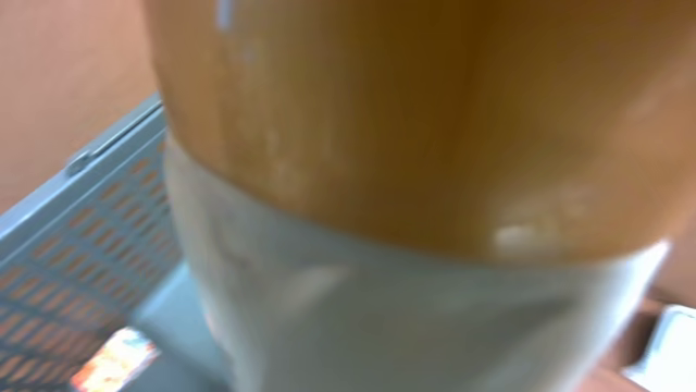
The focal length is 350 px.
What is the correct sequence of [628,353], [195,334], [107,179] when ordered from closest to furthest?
[107,179] → [195,334] → [628,353]

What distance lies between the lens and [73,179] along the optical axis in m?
0.32

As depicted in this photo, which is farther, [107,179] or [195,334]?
[195,334]

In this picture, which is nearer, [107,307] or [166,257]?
[107,307]

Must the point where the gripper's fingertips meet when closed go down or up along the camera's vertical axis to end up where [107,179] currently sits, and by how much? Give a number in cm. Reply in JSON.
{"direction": "up", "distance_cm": 5.2}

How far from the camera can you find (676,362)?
50.7 centimetres

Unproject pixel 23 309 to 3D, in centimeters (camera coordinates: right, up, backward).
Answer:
(-31.1, -10.7, -33.4)

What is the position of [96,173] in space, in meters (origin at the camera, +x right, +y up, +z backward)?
(-0.241, 0.022, -0.332)

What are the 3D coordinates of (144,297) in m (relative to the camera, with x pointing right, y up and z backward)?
(-0.287, -0.140, -0.489)

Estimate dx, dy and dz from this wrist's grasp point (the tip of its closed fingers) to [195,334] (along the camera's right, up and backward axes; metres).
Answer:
(-0.213, -0.157, -0.392)

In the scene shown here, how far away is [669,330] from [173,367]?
710 mm

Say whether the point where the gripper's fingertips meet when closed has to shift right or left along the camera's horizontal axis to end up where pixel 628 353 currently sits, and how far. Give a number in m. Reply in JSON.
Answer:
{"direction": "right", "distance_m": 0.449}

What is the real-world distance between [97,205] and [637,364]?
0.76m

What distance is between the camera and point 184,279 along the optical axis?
0.52 m

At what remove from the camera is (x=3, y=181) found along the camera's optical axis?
1.484 feet

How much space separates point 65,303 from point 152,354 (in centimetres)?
14.1

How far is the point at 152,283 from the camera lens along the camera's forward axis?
490mm

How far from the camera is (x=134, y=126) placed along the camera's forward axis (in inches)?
13.71

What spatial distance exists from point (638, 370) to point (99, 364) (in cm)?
75.9

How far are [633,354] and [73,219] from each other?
77.9 centimetres

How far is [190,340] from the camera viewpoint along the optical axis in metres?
0.48

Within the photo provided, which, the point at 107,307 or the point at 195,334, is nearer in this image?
the point at 107,307

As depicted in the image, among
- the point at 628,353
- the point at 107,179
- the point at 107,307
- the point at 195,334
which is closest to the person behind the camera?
the point at 107,179

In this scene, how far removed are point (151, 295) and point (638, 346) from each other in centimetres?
74.3

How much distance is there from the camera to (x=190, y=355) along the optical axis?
0.47 metres

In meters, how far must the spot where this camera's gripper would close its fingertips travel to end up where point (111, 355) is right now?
0.50

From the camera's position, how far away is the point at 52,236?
0.32 m
